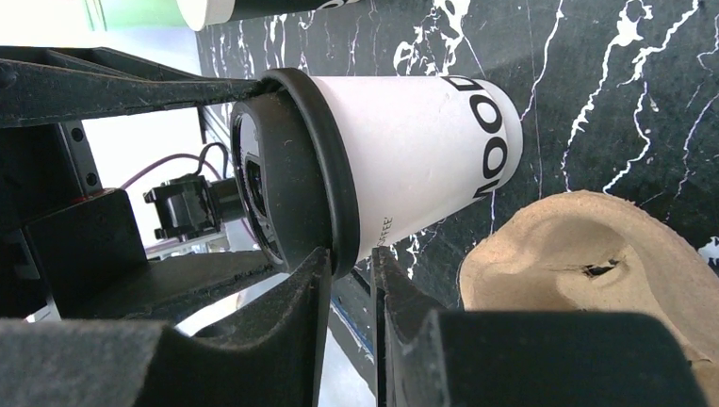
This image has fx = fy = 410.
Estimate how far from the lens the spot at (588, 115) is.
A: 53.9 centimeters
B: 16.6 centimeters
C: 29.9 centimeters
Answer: B
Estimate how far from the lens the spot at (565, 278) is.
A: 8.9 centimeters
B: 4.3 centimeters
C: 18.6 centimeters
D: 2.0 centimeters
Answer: C
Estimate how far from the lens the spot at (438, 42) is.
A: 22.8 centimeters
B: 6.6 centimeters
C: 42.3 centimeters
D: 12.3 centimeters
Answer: A
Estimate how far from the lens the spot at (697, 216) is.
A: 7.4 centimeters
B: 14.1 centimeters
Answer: B
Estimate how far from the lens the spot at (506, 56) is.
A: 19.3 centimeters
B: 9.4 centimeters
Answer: A
